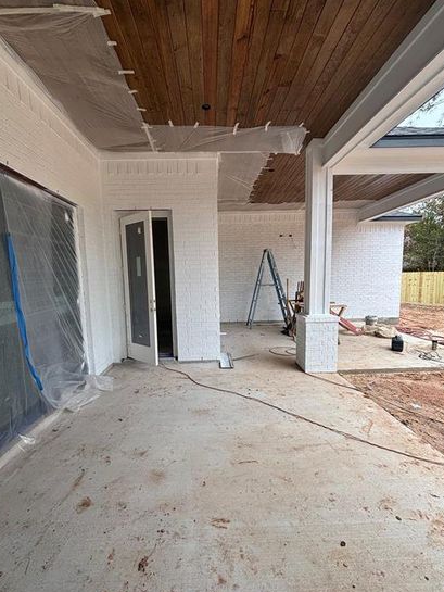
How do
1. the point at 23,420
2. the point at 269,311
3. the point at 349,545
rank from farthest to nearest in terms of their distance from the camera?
the point at 269,311
the point at 23,420
the point at 349,545

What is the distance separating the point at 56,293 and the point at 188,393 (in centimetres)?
176

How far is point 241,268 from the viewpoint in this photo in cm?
773

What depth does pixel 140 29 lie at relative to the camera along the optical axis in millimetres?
2081

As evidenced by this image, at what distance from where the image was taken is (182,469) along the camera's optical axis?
1977mm

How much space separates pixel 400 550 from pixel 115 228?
175 inches

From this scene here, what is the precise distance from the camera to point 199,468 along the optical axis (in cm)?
199

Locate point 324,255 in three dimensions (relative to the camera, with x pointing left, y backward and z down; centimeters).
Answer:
(-137, -393, -53)

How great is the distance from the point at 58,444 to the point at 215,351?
249 centimetres

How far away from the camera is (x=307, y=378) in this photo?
3689 mm

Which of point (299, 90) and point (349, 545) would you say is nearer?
point (349, 545)

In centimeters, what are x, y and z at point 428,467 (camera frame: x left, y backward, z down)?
(-143, -198, 119)

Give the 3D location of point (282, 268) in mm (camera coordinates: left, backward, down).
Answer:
(-1611, -7766, -703)

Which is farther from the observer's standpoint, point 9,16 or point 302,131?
point 302,131

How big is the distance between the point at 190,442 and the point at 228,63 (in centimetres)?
308

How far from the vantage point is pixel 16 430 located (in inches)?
89.4

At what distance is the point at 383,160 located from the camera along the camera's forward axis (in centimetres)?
386

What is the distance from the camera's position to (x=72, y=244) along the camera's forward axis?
11.1ft

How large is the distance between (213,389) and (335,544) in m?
2.06

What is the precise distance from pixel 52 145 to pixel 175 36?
5.26 feet

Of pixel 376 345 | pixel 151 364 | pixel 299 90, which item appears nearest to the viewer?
pixel 299 90

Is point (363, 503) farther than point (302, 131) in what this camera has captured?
No

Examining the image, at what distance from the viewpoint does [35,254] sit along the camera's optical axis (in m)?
2.61
